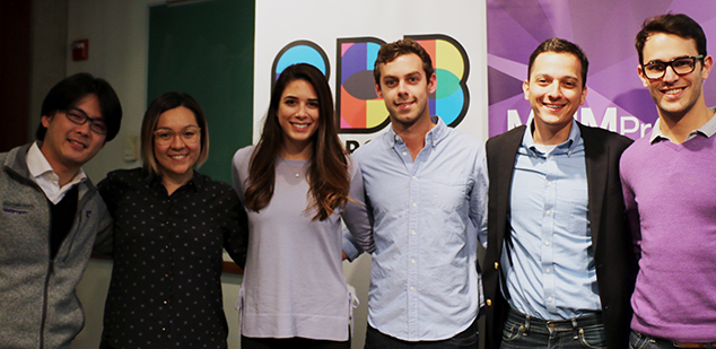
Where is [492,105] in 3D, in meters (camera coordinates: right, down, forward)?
(0.60, -0.30, 2.39)

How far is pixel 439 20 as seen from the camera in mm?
2459

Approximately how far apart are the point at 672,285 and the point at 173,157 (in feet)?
5.30

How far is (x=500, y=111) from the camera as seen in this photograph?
2.37 meters

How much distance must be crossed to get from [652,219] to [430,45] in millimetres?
1235

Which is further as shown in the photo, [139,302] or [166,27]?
[166,27]

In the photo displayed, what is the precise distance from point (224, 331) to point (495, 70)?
5.09 ft

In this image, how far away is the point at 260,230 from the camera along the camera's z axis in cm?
185

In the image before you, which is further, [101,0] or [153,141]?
[101,0]

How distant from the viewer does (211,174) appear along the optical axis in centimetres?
353

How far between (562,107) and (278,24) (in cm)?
152

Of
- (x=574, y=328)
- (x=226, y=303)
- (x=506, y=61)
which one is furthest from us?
(x=226, y=303)

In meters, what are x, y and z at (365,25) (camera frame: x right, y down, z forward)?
(0.04, -0.70, 2.56)

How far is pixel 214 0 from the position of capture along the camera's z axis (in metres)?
3.48

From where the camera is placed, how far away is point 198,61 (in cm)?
353

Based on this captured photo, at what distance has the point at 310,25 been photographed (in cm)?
265

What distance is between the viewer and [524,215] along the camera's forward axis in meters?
1.80

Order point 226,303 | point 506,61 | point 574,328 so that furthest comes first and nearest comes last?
point 226,303 → point 506,61 → point 574,328

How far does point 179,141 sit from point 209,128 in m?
1.71

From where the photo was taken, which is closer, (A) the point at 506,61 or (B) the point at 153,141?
(B) the point at 153,141

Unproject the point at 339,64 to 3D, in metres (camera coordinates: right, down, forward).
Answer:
(-0.09, -0.52, 2.59)

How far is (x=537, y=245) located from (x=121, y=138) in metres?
2.97

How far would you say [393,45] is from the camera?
6.45 feet
